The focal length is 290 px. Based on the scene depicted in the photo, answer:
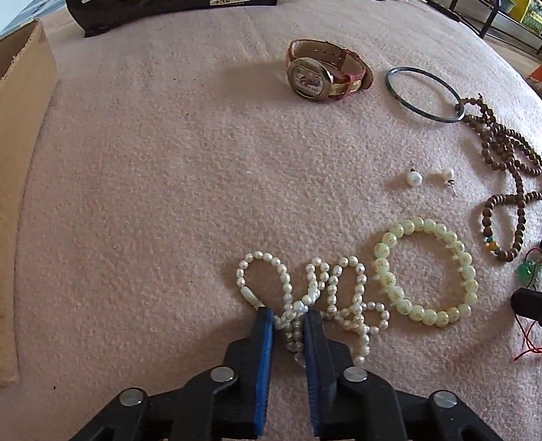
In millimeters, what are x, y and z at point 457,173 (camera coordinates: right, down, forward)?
(123, -33, 166)

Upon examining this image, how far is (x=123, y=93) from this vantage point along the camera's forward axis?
18.0 centimetres

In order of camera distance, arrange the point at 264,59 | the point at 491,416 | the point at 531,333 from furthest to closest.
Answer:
the point at 264,59, the point at 531,333, the point at 491,416

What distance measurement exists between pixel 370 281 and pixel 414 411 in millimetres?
72

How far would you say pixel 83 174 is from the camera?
0.477 feet

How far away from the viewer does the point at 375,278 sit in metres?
0.13

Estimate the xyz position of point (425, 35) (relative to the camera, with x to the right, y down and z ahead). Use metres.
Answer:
(0.187, -0.236, 0.277)

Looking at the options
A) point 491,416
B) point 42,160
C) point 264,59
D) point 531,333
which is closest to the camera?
point 491,416

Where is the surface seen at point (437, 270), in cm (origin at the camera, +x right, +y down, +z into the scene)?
(8.5, 2.4, 13.3)

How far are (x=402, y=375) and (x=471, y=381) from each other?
0.04 m

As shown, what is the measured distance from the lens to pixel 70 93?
0.18m

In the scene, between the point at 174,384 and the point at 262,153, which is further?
the point at 262,153

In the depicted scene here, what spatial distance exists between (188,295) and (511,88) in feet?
1.39

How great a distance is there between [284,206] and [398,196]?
0.212 feet

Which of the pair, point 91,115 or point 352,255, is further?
point 91,115

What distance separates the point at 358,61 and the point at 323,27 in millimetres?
94

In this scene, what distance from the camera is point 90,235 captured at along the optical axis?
0.423ft

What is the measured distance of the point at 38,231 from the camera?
0.13 m

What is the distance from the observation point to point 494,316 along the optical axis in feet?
0.40

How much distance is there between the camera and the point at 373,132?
174 mm

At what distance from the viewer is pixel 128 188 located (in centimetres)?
14.2

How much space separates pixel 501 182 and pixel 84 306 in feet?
0.89
